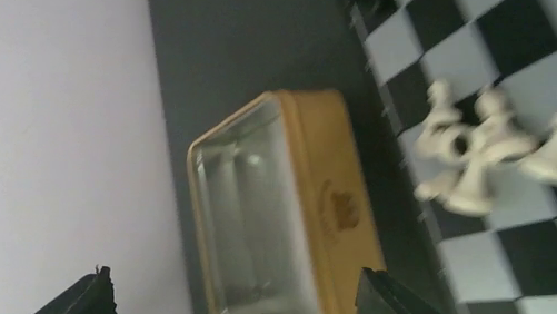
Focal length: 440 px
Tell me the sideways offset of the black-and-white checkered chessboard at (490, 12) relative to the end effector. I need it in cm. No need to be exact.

Right: 12cm.

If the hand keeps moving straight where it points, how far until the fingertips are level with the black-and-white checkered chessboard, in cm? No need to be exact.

Roughly 14cm.

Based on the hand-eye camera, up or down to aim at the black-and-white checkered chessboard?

Up.

